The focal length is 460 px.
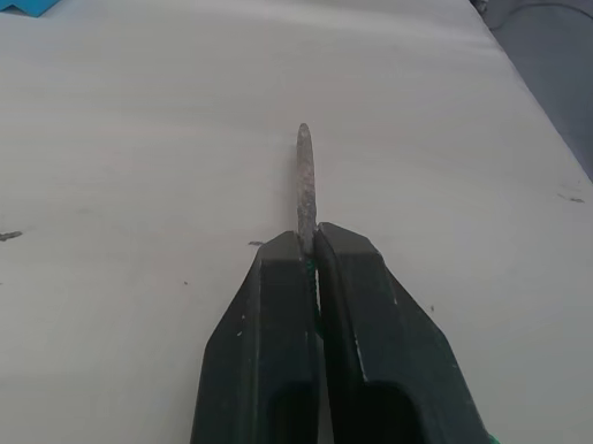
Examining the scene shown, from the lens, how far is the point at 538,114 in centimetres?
17.5

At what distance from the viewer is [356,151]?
5.64 inches

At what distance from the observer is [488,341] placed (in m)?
0.104

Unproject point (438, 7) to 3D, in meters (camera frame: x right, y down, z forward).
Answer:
(0.075, -0.114, 0.240)

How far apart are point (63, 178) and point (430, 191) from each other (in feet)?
0.343

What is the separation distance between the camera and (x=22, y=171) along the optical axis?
0.121 meters

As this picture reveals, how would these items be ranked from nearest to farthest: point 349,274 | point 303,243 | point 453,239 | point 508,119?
point 349,274 → point 303,243 → point 453,239 → point 508,119

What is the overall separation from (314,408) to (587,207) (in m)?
0.119

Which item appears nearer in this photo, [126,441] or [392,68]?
[126,441]

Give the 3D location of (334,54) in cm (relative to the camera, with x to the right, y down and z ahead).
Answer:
(1.6, -7.0, 18.8)

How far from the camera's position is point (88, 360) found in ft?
0.288

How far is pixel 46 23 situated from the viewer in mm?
181

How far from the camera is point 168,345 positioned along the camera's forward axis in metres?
0.092

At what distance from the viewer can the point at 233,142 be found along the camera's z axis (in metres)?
0.139

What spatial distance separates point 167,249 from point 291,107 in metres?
0.073

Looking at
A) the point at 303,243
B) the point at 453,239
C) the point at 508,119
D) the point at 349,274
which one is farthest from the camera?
the point at 508,119

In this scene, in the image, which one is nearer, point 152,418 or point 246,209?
point 152,418

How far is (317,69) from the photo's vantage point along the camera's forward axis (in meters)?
0.178

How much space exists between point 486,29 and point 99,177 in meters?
0.200

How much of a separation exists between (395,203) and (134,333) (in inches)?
3.03

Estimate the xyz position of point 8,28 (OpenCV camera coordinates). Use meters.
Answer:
(-0.119, -0.080, 0.176)

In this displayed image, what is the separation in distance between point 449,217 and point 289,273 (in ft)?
0.225

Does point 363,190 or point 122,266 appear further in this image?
point 363,190
